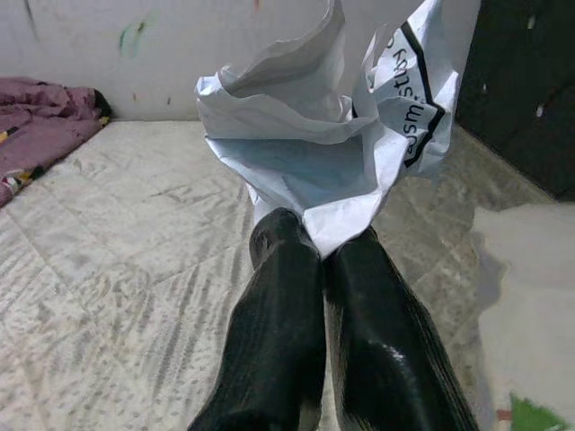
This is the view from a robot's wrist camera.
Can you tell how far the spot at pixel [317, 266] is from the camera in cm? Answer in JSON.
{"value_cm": 6.7}

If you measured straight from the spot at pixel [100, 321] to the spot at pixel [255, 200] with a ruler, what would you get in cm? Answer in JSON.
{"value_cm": 54.3}

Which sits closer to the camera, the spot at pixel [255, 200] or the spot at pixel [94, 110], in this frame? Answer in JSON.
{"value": "spot at pixel [255, 200]"}

